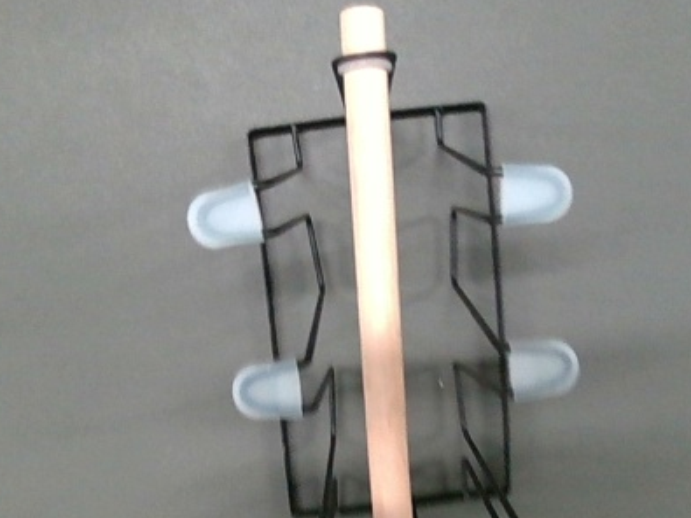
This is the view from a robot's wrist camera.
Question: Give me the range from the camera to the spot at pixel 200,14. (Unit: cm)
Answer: Roughly 38.2 cm.

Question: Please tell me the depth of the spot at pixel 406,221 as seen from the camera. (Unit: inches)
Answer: Roughly 15.1 in.

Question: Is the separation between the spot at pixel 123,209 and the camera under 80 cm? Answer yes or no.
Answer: Yes.

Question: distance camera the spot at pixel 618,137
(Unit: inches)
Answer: Roughly 14.9 in.

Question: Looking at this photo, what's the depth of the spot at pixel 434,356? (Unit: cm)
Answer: Roughly 38.8 cm.

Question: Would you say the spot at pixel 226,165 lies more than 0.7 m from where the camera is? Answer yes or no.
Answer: No.

